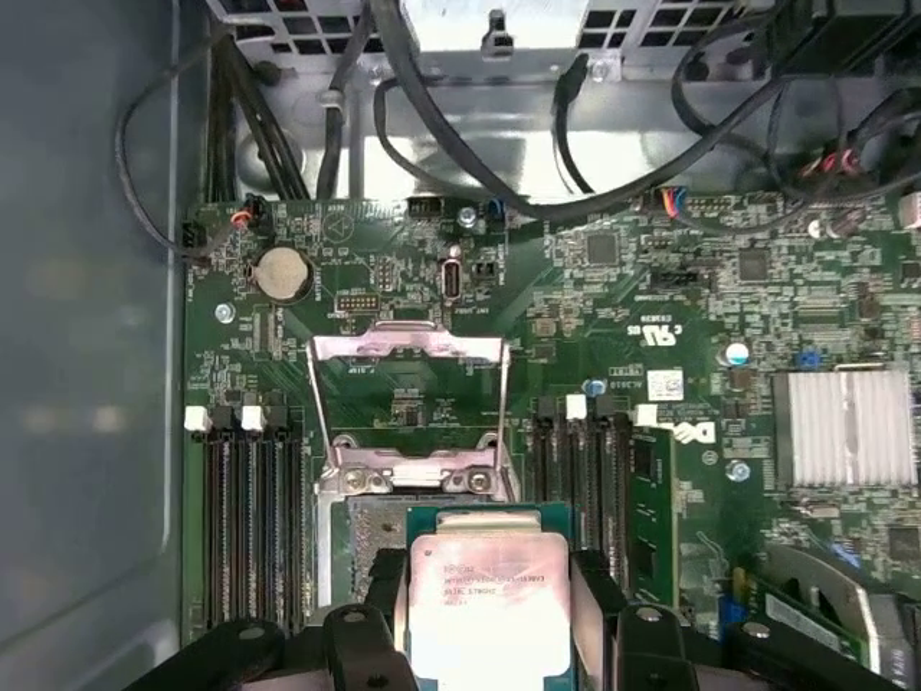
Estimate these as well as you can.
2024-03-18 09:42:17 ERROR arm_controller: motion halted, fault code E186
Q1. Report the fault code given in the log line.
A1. E186

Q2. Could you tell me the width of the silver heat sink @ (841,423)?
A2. 4.6 cm

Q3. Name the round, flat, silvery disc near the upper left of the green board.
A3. A coin cell battery.

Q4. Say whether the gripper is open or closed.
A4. The gripper is closed around a processor.

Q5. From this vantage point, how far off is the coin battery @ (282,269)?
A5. 21.6 cm

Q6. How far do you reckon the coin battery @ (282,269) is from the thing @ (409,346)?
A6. 5.6 cm

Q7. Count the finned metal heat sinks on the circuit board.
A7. There is one finned heat sink.

